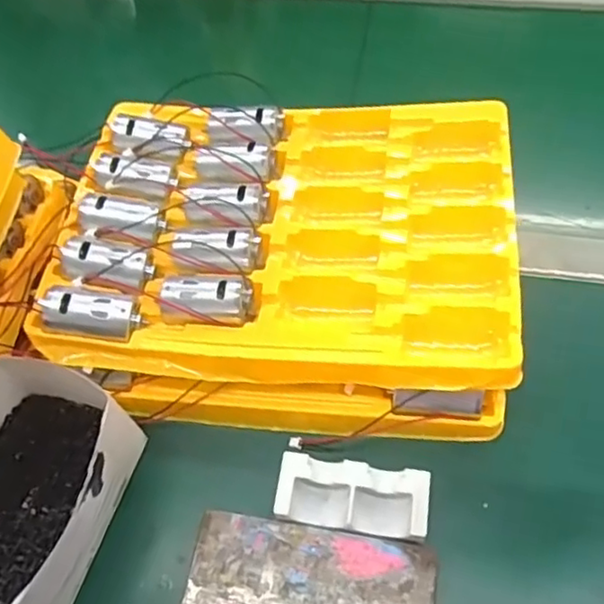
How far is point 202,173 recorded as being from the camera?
1.655 feet

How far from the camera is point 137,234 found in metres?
0.466

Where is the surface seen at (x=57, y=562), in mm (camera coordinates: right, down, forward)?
(-133, 142, 347)

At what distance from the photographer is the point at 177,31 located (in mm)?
826

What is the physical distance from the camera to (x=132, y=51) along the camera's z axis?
82.6cm

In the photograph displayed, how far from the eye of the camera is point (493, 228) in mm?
450

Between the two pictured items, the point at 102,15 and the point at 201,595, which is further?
the point at 102,15

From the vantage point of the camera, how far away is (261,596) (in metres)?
0.383

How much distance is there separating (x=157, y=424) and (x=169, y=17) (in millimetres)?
586

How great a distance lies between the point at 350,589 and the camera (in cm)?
38.1

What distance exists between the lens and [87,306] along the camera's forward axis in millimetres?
426

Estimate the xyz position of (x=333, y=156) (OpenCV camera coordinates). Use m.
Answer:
(0.025, -0.115, 0.505)

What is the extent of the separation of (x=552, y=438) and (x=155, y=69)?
670 mm

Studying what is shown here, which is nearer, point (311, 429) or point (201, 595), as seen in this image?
point (201, 595)

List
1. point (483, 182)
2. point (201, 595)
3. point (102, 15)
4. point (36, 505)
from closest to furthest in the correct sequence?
point (201, 595) < point (36, 505) < point (483, 182) < point (102, 15)

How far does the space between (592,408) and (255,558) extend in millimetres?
280

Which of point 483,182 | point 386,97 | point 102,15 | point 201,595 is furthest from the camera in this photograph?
point 102,15

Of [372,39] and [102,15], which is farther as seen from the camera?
[102,15]

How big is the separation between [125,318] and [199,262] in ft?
0.218

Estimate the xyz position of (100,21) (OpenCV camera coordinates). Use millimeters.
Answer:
(-247, -344, 780)

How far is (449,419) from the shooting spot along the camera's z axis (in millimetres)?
422

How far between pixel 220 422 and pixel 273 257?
12.3 cm

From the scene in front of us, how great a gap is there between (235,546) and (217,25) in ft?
2.164
